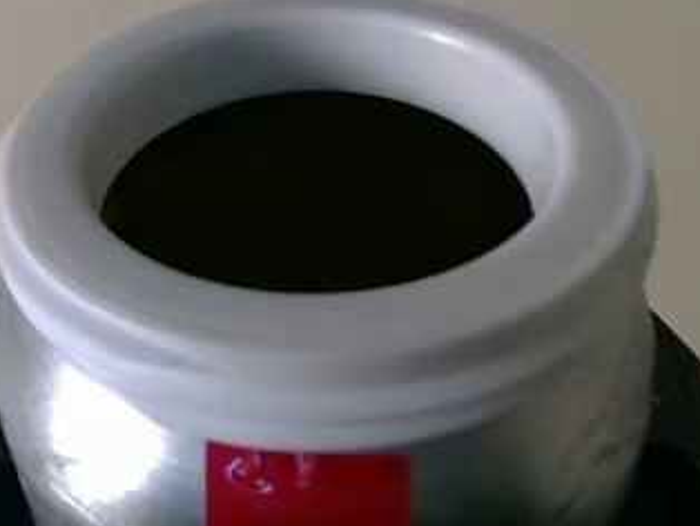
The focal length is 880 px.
1. What distance is there between the point at (420, 139) and the point at (591, 304)?
A) 31 mm
B) 63 mm
A
2. Estimate depth: the bottle at (322, 315).
A) 135 mm
B) 31 mm
C) 65 mm
D) 281 mm
C
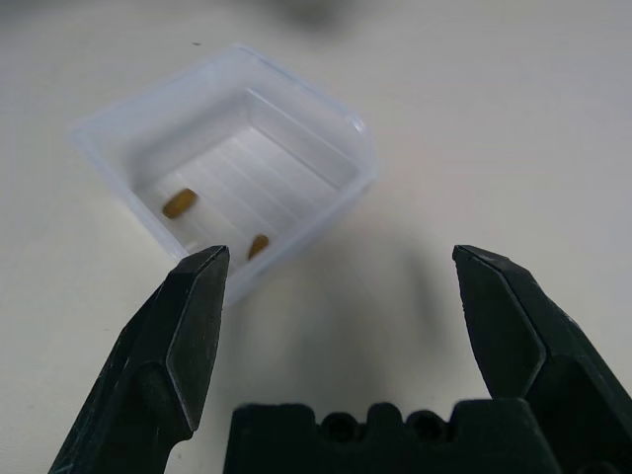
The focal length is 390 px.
3. What distance is there between the medicine at (180, 202) and the point at (38, 328)?
A) 76 mm
B) 133 mm
A
4. Estimate depth: the medicine at (180, 202).
A) 671 mm
B) 178 mm
C) 346 mm
B
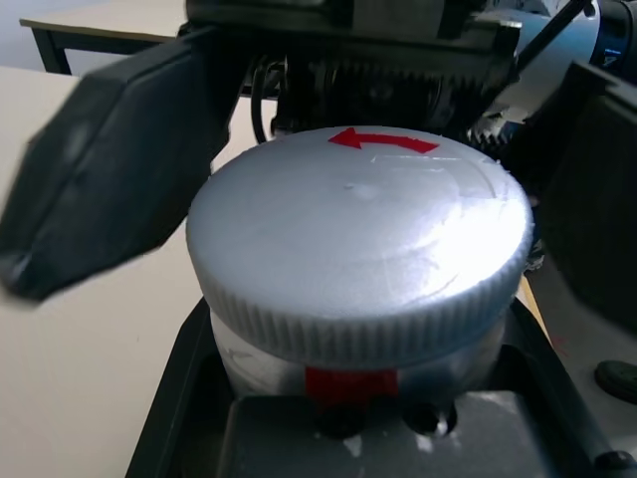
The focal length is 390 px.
5. What distance is there between the bottle at (357, 270) and the point at (353, 387)?
A) 34 mm
B) 61 mm
C) 19 mm
C
6. Estimate depth: the bottle at (357, 270).
A) 93 mm
B) 144 mm
C) 60 mm
C
